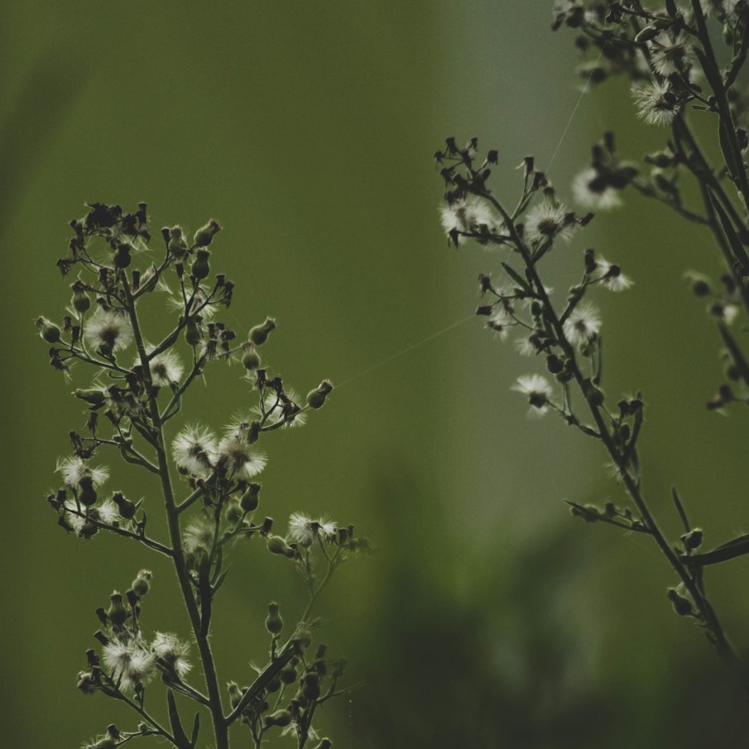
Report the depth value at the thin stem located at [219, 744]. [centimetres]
24.8 centimetres
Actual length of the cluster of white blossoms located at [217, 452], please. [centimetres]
2.3 centimetres
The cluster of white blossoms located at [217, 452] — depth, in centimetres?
25.2 centimetres
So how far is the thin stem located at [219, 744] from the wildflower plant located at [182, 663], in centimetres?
2.3 centimetres
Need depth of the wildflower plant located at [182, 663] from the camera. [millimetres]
260 millimetres
